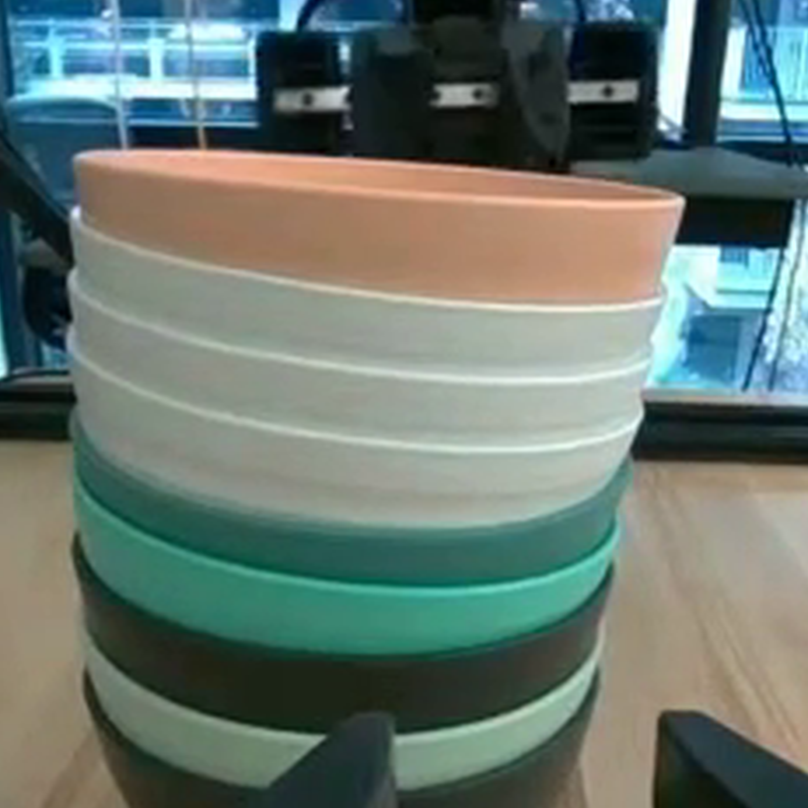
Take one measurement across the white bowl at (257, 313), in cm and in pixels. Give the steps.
Real size ≈ 12.7 cm
Edges: (78, 270), (646, 351)
Size in pixels = √((646 - 78)² + (351 - 270)²) = 574 px
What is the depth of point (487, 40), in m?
0.528
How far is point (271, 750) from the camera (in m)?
0.268
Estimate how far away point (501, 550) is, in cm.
25.7
